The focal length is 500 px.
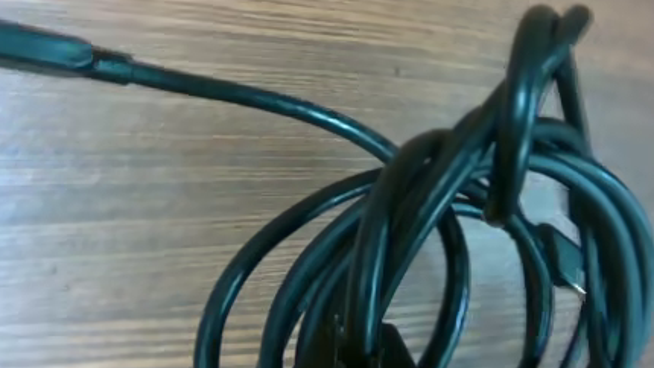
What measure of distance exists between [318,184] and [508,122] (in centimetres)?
14.1

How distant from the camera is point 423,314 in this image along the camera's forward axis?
0.242 m

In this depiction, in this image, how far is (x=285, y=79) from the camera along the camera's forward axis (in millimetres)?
224

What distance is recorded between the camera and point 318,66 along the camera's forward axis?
22.9 centimetres

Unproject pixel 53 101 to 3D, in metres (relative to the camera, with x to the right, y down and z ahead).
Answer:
(-0.104, -0.032, 0.195)

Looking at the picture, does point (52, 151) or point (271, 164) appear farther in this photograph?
point (271, 164)

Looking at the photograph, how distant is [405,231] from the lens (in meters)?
0.093

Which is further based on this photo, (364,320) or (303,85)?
(303,85)

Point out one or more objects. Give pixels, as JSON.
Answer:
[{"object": "coils", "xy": [537, 279]}]

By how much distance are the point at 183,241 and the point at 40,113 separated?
0.238 ft

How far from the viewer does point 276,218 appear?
0.205m

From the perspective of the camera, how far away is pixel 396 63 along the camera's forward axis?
9.50 inches

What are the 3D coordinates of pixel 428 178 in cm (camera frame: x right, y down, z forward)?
(2.0, -0.1, 9.5)

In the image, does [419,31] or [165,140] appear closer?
[165,140]

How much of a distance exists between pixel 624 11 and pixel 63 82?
0.312 meters

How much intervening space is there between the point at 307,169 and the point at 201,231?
53mm

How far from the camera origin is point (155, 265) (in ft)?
0.671

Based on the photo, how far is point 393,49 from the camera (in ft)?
0.791
